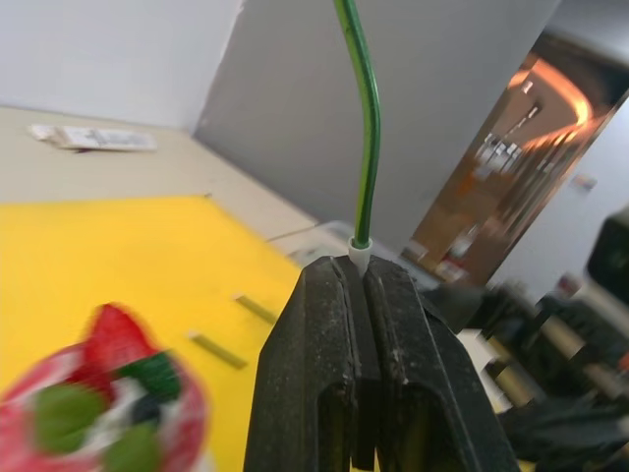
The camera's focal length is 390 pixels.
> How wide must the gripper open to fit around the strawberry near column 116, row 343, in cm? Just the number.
3
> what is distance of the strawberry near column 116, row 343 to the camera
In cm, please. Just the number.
16
